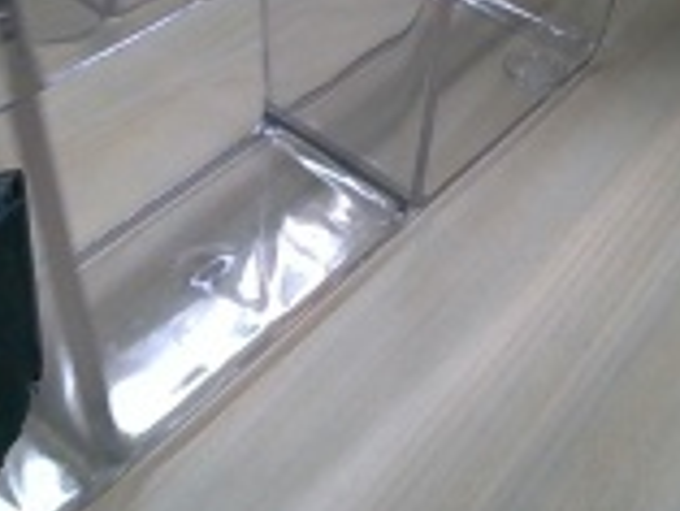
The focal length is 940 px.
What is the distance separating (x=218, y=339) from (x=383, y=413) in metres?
0.034

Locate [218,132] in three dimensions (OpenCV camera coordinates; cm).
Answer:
(-2.8, -2.9, 21.7)

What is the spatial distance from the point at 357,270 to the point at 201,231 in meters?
0.034

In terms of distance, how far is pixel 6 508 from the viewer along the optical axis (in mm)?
155

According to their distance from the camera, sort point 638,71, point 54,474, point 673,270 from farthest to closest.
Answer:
point 638,71 → point 673,270 → point 54,474

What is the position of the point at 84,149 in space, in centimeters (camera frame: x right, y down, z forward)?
(-5.7, -2.4, 21.2)

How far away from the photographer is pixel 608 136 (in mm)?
218

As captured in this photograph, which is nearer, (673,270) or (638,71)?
(673,270)

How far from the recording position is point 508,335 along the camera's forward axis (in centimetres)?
18.0

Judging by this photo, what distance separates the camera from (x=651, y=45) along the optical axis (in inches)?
9.54

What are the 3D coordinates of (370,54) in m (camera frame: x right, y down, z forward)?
(0.008, -0.052, 0.237)

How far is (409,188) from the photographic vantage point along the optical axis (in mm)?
206

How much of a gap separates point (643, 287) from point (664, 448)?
3.6 centimetres

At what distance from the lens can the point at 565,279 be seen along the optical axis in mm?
189

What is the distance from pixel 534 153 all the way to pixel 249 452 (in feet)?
0.317

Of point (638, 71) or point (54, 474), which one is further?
point (638, 71)

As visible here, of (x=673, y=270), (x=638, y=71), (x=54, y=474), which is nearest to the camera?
(x=54, y=474)

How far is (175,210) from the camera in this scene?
200mm

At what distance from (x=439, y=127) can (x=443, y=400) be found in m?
0.074

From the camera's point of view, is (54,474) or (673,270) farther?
(673,270)

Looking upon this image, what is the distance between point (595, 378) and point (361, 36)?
4.44 inches

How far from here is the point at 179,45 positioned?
0.239 meters

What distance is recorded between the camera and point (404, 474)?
161 mm
